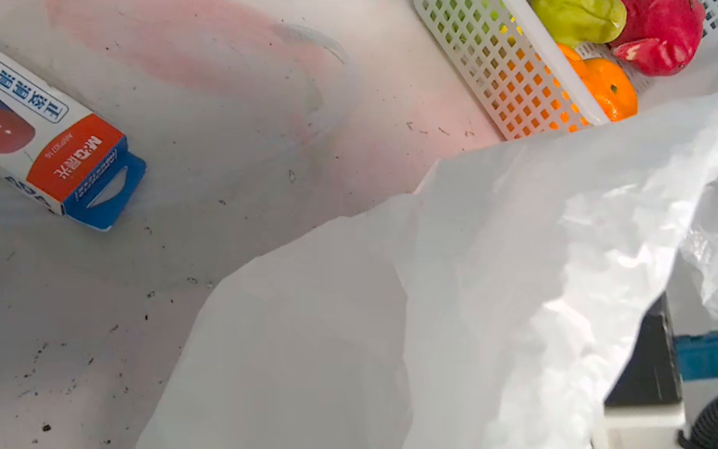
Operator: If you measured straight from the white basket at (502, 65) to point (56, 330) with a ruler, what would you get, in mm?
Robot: 317 millimetres.
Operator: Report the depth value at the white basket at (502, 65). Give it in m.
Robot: 0.382 metres.
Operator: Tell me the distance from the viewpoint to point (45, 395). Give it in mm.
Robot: 258 millimetres.
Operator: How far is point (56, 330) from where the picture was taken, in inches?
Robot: 10.6 inches.
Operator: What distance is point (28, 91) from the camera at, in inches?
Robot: 11.4 inches.
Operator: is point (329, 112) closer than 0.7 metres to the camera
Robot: Yes.
